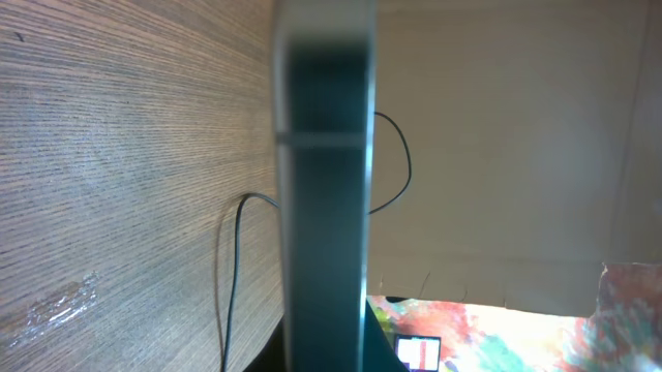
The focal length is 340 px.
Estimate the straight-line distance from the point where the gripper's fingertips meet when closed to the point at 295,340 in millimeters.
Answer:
41

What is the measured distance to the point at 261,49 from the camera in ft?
1.125

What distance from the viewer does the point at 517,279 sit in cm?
82.6

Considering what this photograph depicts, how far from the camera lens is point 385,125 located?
2.674 feet

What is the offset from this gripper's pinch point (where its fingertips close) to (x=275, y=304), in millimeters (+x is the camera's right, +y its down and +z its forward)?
(-71, 116, 334)

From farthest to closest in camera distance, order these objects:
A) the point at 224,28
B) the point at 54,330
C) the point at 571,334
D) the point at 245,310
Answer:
the point at 571,334, the point at 245,310, the point at 224,28, the point at 54,330

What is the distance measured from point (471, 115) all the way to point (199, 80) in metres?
0.684

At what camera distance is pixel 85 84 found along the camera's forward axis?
160 mm

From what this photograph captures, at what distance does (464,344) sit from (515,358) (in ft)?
1.140

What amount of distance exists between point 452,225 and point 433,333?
1794 millimetres

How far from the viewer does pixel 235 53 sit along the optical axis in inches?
11.55

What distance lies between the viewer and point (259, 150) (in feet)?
1.166

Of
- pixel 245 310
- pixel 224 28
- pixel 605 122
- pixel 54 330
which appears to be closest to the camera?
pixel 54 330

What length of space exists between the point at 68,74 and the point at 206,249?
15.7 cm

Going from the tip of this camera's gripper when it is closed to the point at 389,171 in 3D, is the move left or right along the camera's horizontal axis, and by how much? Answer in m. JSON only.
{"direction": "right", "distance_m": 0.144}

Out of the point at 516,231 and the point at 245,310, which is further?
the point at 516,231

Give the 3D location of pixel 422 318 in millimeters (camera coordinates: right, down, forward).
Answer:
(628, 912, 2315)

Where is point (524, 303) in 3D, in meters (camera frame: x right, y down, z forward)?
(0.484, 0.291, 0.834)

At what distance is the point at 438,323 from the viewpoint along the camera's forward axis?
230.3cm

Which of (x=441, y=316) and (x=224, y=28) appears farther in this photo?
(x=441, y=316)

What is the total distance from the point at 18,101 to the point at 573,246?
98.0cm

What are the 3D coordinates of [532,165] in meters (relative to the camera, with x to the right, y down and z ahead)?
(0.466, -0.050, 0.774)

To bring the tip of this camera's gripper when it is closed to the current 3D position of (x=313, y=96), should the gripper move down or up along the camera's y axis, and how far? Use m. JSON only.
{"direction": "up", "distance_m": 0.046}

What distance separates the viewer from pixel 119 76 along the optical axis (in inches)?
7.03

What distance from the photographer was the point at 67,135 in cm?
15.3

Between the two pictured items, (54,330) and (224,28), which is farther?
(224,28)

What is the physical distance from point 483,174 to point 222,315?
689mm
